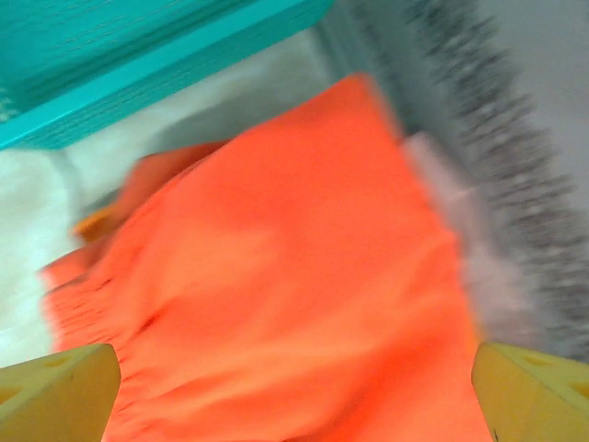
Question: Which way should I jog the tool to line it up with the basket seen at (139, 47), left or right?
Answer: left

Question: In this wrist-cam shot, should you move up or down to point straight at the basket seen at (139, 47)?
Answer: up

Question: The shorts seen at (294, 267): nearer than 0.2 m to the end effector's fingertips?
Answer: yes

